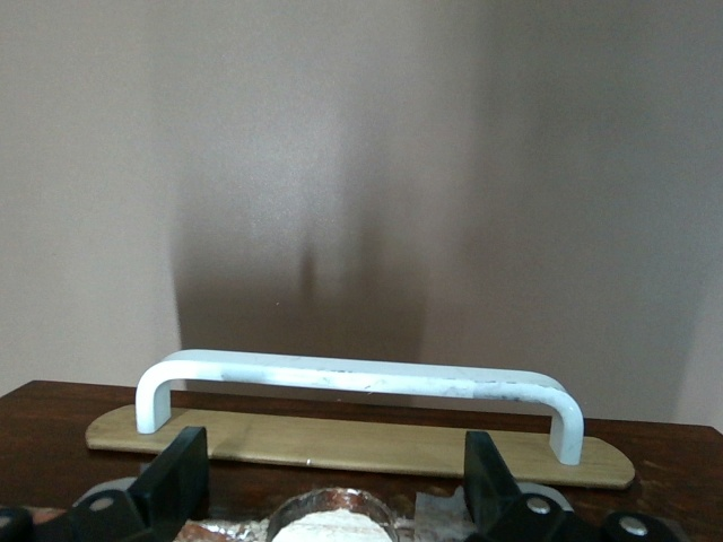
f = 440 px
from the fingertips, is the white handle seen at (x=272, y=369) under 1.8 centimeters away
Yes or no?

no

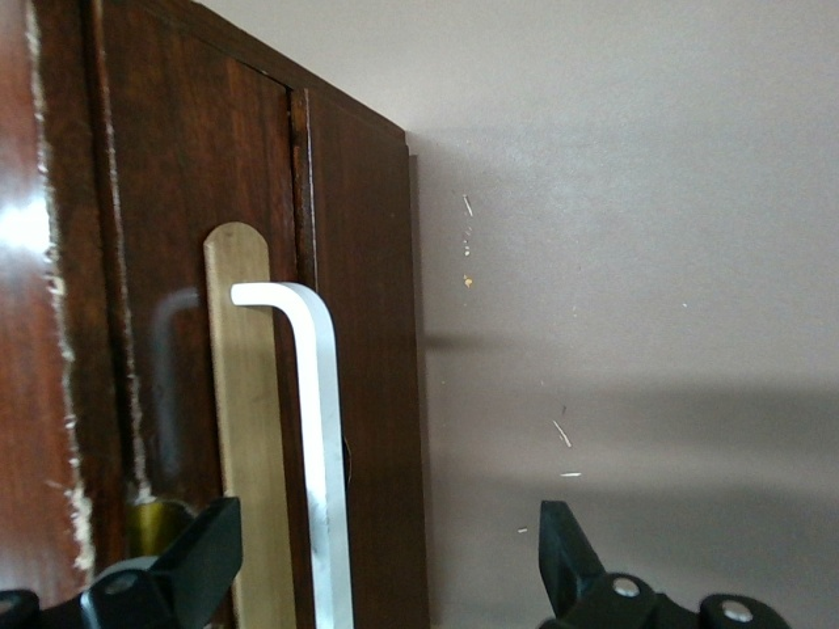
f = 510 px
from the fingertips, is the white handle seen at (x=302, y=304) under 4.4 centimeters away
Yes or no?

no

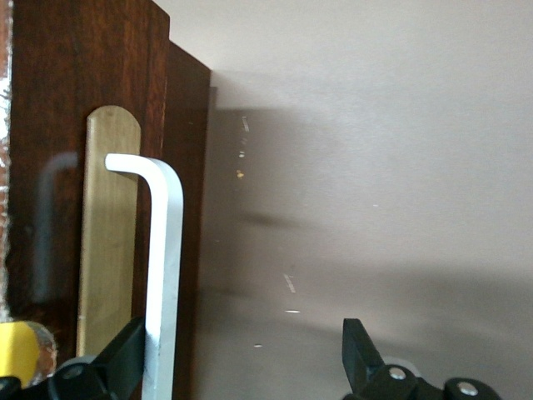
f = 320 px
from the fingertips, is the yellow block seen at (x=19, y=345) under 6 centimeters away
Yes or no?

no

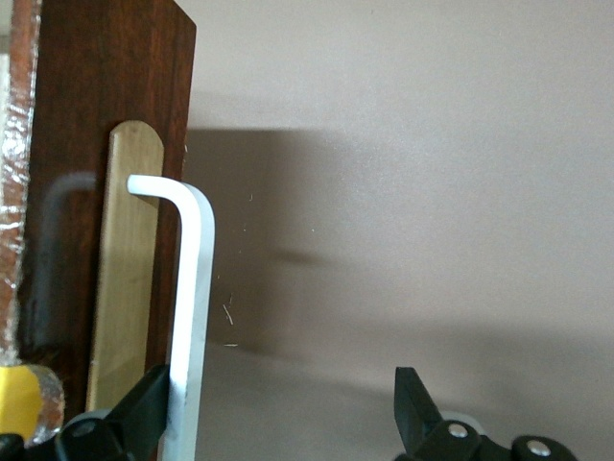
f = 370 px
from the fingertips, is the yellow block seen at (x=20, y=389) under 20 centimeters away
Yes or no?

yes

